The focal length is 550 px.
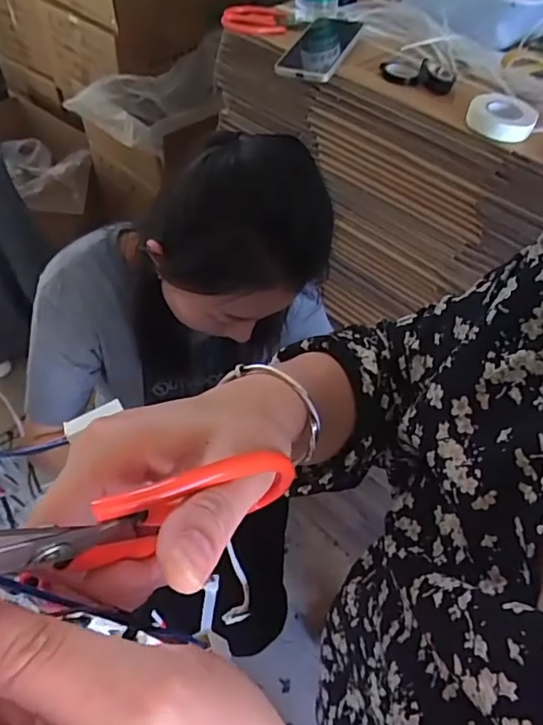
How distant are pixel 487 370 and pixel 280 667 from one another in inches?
49.01

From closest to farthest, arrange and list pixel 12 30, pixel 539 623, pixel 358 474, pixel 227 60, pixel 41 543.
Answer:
1. pixel 41 543
2. pixel 539 623
3. pixel 358 474
4. pixel 227 60
5. pixel 12 30

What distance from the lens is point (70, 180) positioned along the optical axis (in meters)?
1.689

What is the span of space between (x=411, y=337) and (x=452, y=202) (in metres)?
0.386

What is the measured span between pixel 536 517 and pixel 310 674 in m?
1.178

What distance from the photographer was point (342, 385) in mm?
363

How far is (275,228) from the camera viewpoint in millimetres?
521

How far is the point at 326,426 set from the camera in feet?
1.188

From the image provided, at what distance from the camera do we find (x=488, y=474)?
0.975 ft

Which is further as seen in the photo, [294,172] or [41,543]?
[294,172]

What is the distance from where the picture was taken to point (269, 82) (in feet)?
2.577

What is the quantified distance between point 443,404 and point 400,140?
19.31 inches

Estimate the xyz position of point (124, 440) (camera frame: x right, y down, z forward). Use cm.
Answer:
(-5.5, 2.9, 20.4)

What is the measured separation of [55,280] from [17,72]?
1.802 meters

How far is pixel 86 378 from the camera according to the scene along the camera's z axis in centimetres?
74.6

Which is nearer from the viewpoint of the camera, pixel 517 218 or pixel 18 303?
pixel 517 218

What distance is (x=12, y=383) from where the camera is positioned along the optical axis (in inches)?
73.00

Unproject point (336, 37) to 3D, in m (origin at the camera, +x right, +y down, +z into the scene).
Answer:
(0.096, -0.481, 0.809)

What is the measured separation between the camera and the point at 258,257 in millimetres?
515

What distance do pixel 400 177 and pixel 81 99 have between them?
1025 millimetres

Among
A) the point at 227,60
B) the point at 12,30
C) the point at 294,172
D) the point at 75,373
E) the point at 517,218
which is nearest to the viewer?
the point at 294,172

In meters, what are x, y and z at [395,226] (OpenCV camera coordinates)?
(0.178, -0.197, 0.785)
